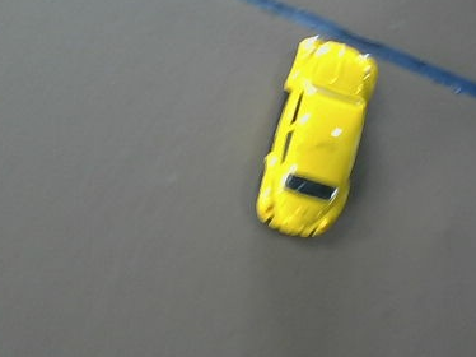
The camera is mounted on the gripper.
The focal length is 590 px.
Q1. How much jaw opening does the car at (329,84) require?
A1. 4.3 centimetres.

Q2. Please tell me how long the car at (329,84) is.
A2. 10.7 centimetres.

